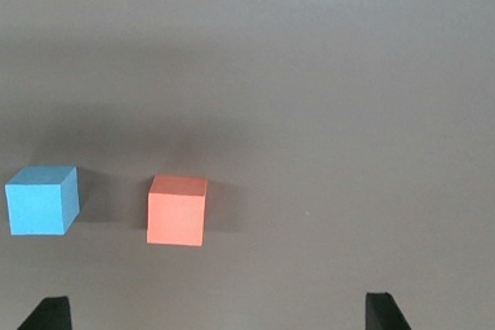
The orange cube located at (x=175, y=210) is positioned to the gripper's left.
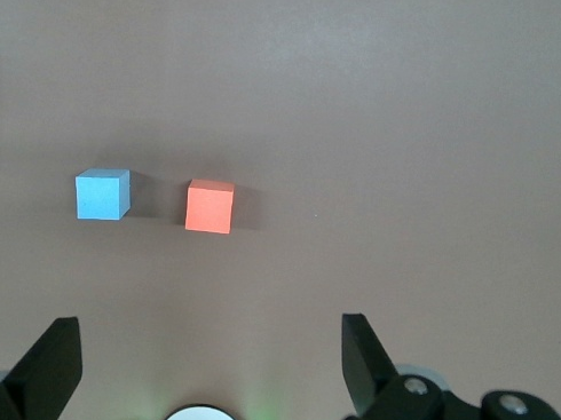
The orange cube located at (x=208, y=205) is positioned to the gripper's left.
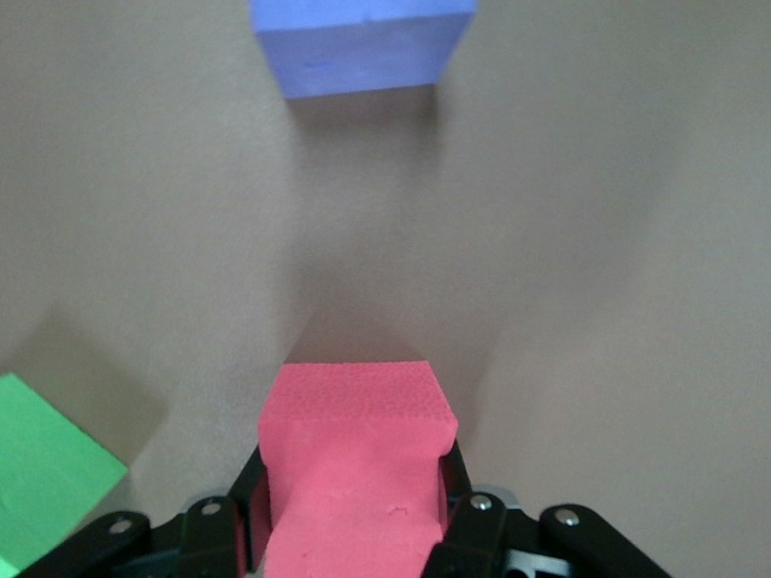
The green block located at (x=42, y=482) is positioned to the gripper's left.
